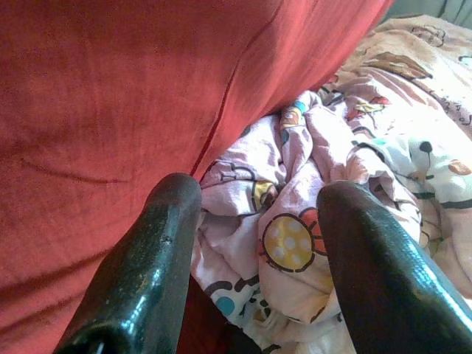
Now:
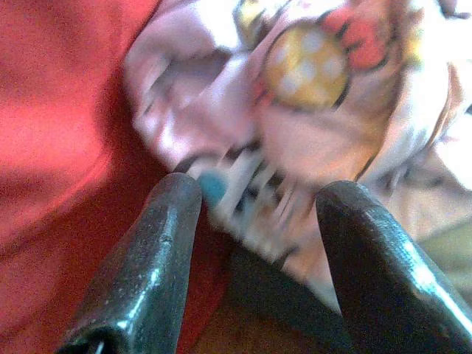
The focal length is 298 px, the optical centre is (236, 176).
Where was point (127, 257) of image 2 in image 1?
on the gripper
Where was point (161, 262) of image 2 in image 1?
on the gripper
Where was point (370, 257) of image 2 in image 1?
on the gripper
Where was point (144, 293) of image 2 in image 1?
on the gripper
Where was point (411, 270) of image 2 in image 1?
on the gripper
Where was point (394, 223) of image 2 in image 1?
on the gripper
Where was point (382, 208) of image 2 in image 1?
on the gripper
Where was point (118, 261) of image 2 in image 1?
on the gripper
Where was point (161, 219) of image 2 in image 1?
on the gripper
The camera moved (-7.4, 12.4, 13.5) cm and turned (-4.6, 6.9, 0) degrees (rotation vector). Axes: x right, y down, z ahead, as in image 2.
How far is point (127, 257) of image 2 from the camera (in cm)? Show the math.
Same point in image 1: it moves with the camera, so can't triangulate
Estimated depth ~ 6.0 cm
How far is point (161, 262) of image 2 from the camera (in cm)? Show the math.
Same point in image 1: it moves with the camera, so can't triangulate
Estimated depth ~ 6.0 cm
